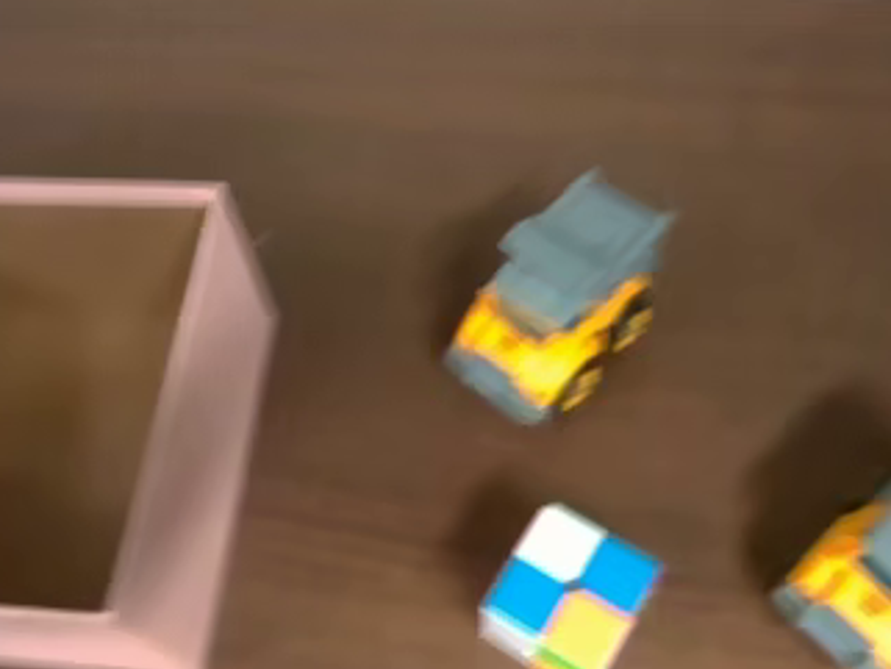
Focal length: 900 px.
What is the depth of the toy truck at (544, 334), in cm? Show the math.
Physical span ≈ 11.3 cm
Edge pixels: (500, 408), (626, 198)
Span in pixels = √((626 - 500)² + (408 - 198)²) = 245 px
Distance from the camera = focal length · physical span / span in pixels = 900 · 11.3 / 245 = 41.5 cm
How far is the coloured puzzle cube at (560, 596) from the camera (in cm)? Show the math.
Physical span ≈ 5.1 cm
Edge pixels: (506, 564), (625, 634)
Span in pixels = √((625 - 506)² + (634 - 564)²) = 138 px
Distance from the camera = focal length · physical span / span in pixels = 900 · 5.1 / 138 = 33.3 cm
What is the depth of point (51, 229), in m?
0.415
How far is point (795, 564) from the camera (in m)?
0.390
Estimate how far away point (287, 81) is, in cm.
56.0
